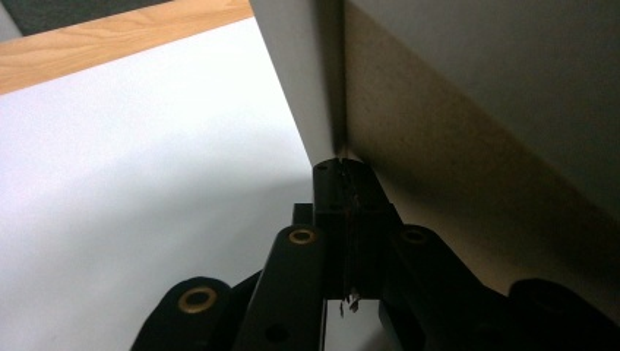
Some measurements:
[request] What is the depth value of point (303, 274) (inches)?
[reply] Maybe 2.5 inches.
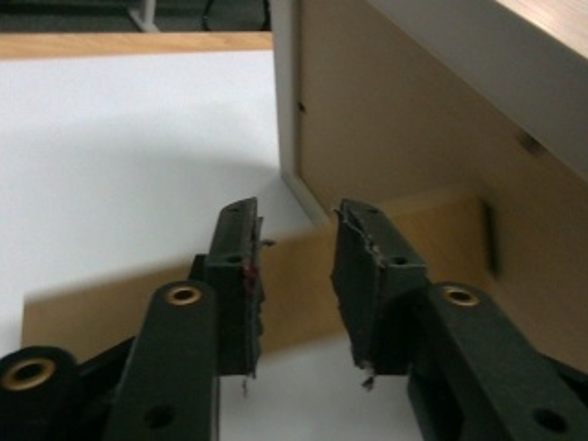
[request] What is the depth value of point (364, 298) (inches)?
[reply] Maybe 3.3 inches.
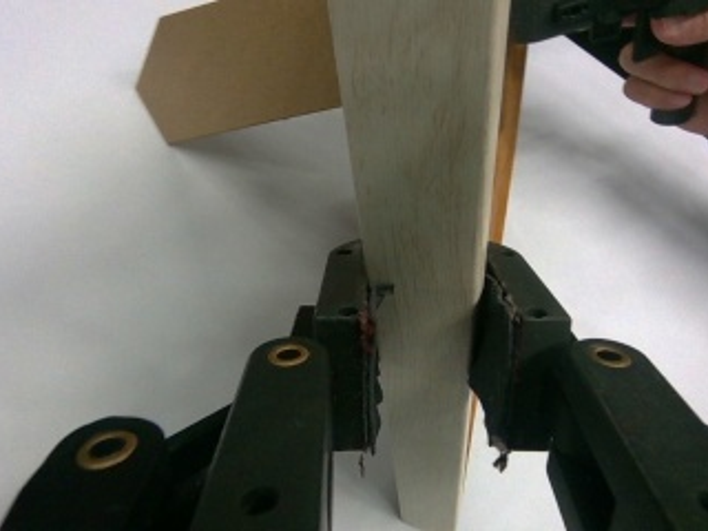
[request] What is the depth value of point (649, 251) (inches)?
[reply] Maybe 12.3 inches.
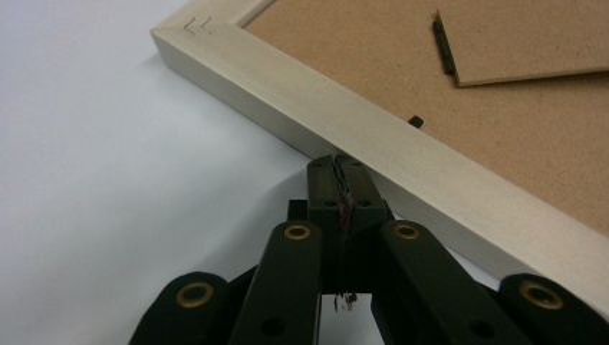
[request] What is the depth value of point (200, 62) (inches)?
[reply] Maybe 5.0 inches.
